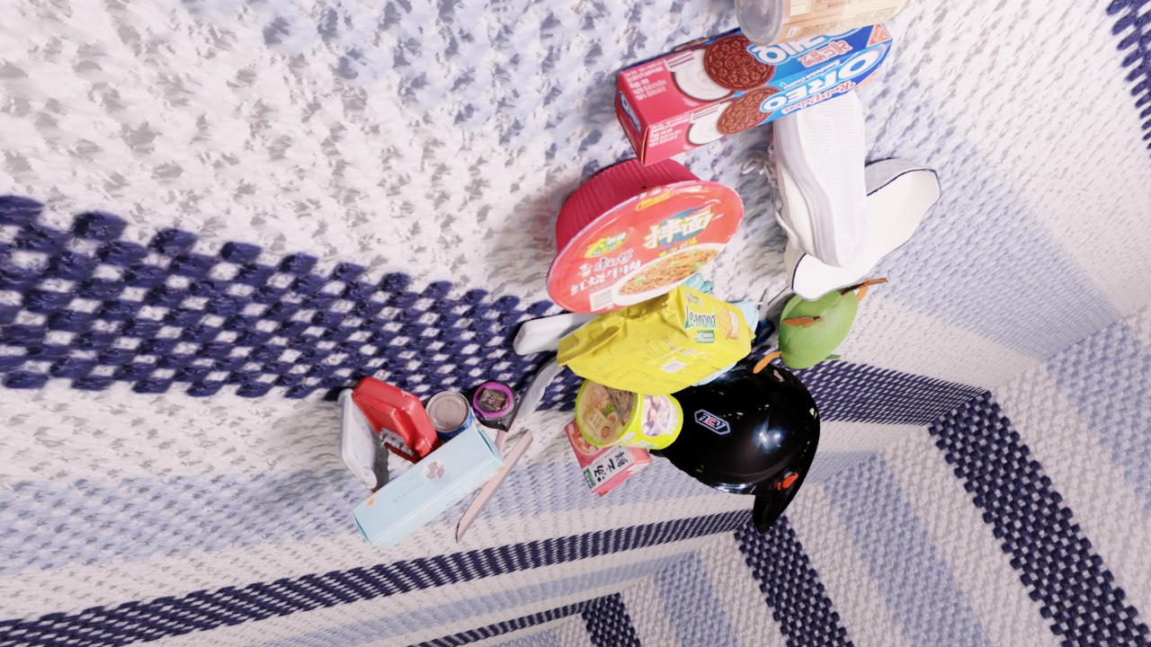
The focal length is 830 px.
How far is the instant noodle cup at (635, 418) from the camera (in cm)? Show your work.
Edges: (575, 410), (681, 429)
Real size ≈ 14.8 cm
Apparent size = √((681 − 575)² + (429 − 410)²) = 108 px
Distance = focal length × real size ÷ apparent size = 830 × 14.8 ÷ 108 = 113.7 cm
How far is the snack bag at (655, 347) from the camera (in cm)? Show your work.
Edges: (575, 374), (743, 312)
Real size ≈ 21.1 cm
Apparent size = √((743 − 575)² + (374 − 312)²) = 179 px
Distance = focal length × real size ÷ apparent size = 830 × 21.1 ÷ 179 = 97.8 cm
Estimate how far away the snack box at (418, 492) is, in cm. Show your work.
Edges: (362, 534), (493, 443)
Real size ≈ 18.6 cm
Apparent size = √((493 − 362)² + (534 − 443)²) = 160 px
Distance = focal length × real size ÷ apparent size = 830 × 18.6 ÷ 160 = 96.5 cm
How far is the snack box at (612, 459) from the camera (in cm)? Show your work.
Edges: (572, 420), (615, 487)
Real size ≈ 12.1 cm
Apparent size = √((615 − 572)² + (487 − 420)²) = 80 px
Distance = focal length × real size ÷ apparent size = 830 × 12.1 ÷ 80 = 125.5 cm
